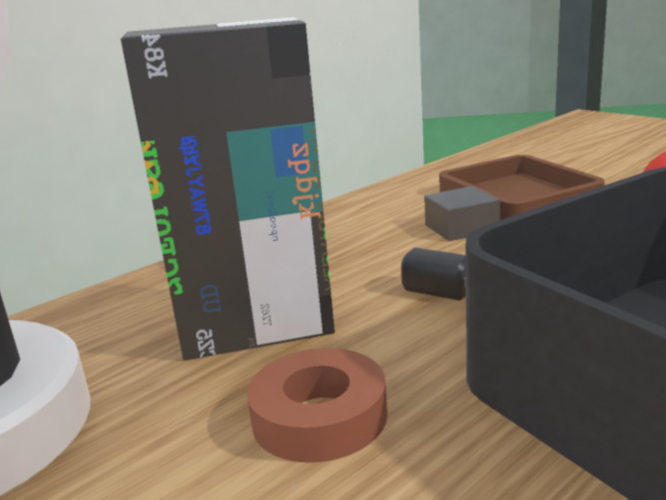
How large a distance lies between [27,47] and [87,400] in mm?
492

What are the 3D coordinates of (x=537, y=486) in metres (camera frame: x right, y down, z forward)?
(0.084, 0.097, 0.277)

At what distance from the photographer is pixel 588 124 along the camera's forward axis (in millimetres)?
831

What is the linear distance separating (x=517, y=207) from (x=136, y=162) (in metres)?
0.477

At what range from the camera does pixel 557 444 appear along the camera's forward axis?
0.964 ft

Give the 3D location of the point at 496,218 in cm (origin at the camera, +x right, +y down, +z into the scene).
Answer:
(12.7, -2.4, 53.0)

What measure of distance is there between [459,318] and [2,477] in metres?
0.250

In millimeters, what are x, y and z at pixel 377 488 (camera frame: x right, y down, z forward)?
(18, 99, 286)

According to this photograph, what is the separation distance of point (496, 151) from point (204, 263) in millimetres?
466

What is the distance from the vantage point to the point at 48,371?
12.96 inches

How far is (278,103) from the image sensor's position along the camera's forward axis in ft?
1.156

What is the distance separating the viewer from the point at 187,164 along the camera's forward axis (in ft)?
1.163

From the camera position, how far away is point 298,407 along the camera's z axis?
311 millimetres

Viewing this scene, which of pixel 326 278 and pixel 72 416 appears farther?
pixel 326 278

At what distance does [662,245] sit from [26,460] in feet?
1.214

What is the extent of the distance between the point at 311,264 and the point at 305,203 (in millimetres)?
36

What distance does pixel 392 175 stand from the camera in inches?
44.27

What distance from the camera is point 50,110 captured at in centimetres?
74.0

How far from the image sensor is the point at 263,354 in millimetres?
394
